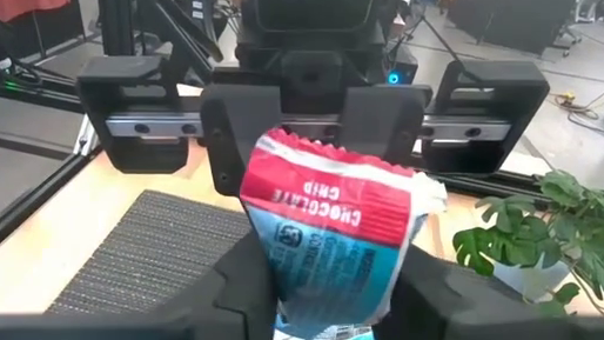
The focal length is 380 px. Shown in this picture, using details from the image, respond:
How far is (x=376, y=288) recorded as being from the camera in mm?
78

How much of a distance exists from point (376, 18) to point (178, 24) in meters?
0.456

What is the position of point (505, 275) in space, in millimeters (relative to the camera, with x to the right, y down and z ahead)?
(223, 116, 425)

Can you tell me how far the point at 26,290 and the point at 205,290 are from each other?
1.219 ft

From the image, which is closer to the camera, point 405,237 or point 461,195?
point 405,237

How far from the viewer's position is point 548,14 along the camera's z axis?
4135mm

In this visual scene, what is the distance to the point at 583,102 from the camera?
3.632m

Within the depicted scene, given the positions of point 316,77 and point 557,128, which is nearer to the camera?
point 316,77

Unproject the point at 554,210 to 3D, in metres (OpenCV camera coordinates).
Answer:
(0.259, 0.041, 0.402)

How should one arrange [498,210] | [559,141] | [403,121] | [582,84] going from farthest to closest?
[582,84] → [559,141] → [498,210] → [403,121]

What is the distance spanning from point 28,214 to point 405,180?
470mm

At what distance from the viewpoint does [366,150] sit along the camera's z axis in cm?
14.7

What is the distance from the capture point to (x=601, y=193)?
413 mm

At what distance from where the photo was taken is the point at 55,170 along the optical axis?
47.7 centimetres

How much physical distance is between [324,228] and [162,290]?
13.24 inches

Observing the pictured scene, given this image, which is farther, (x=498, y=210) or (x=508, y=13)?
(x=508, y=13)

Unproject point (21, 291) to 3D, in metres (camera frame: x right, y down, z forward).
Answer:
(-0.257, 0.111, 0.334)

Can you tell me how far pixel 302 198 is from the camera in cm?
7.8

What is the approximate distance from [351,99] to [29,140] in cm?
215.5

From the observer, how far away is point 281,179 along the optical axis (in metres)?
0.080

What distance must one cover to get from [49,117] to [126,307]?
6.935ft

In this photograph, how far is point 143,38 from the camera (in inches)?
21.62

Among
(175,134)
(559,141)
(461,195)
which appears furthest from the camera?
(559,141)
